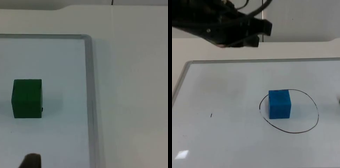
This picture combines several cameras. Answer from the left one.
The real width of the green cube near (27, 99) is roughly 5 centimetres.
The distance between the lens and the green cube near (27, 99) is 44 centimetres.
